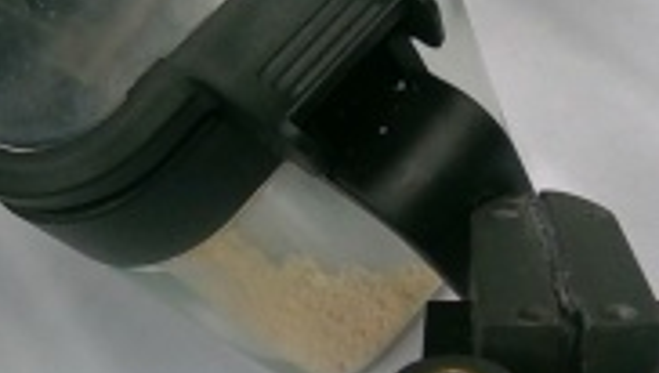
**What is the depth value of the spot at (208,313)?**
It's 0.130 m away.

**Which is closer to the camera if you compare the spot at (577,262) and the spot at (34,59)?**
It's the spot at (577,262).

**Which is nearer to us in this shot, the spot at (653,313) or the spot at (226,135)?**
Pretty sure it's the spot at (653,313).

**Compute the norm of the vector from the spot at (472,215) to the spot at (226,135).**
It's about 0.032 m.

